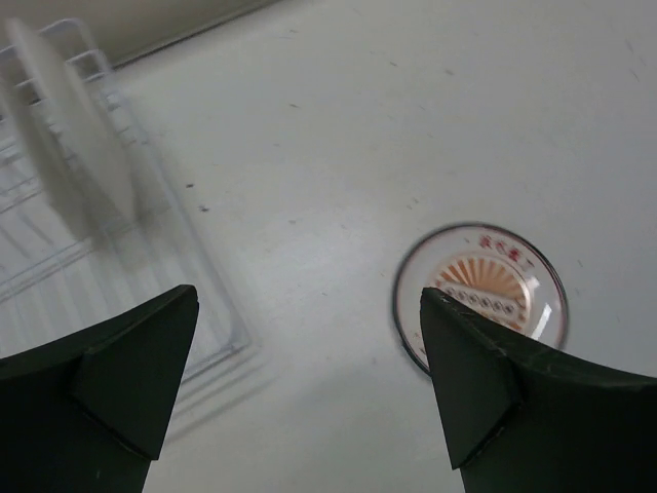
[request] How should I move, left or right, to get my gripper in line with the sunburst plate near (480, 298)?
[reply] right
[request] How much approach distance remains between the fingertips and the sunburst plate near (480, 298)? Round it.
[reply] around 15 centimetres
